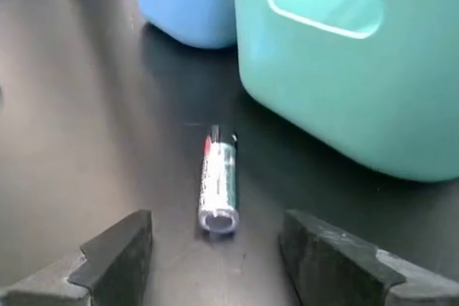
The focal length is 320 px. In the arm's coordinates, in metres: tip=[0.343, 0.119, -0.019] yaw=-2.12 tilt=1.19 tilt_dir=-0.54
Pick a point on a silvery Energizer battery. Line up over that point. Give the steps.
Silvery Energizer battery: at (218, 213)
Where the gripper would land: (218, 225)
Offset right in the picture ≈ -0.001 m
Offset up in the picture ≈ -0.008 m (measured parallel to the ground, though from here the point appears above the landing spot)
Picture right, in the arm's axes = (cos(yaw), sin(yaw)) = (cos(-2.12), sin(-2.12)) = (-0.522, -0.853)
Picture up, in the arm's axes = (-sin(yaw), cos(yaw)) = (0.853, -0.522)
Move = offset right × picture right + offset up × picture up = -0.001 × (-0.522, -0.853) + (-0.008) × (0.853, -0.522) = (-0.006, 0.005) m
New position = tip + move = (0.343, 0.119) + (-0.006, 0.005) = (0.337, 0.124) m
Distance to move = √((-0.006)² + 0.005²) = 0.008 m
Lined up before the move (within 0.02 m)? 0.008 < 0.02, so yes
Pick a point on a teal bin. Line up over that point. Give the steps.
Teal bin: at (367, 64)
Where the gripper would land: (218, 225)
Offset right in the picture ≈ 0.038 m
Offset up in the picture ≈ 0.013 m
Picture right, in the arm's axes = (cos(yaw), sin(yaw)) = (cos(-2.12), sin(-2.12)) = (-0.522, -0.853)
Picture up, in the arm's axes = (-sin(yaw), cos(yaw)) = (0.853, -0.522)
Move = offset right × picture right + offset up × picture up = 0.038 × (-0.522, -0.853) + 0.013 × (0.853, -0.522) = (-0.009, -0.039) m
New position = tip + move = (0.343, 0.119) + (-0.009, -0.039) = (0.334, 0.080) m
Distance to move = √((-0.009)² + (-0.039)²) = 0.040 m
Lined up before the move (within 0.02 m)? 0.040 ≥ 0.02, so no
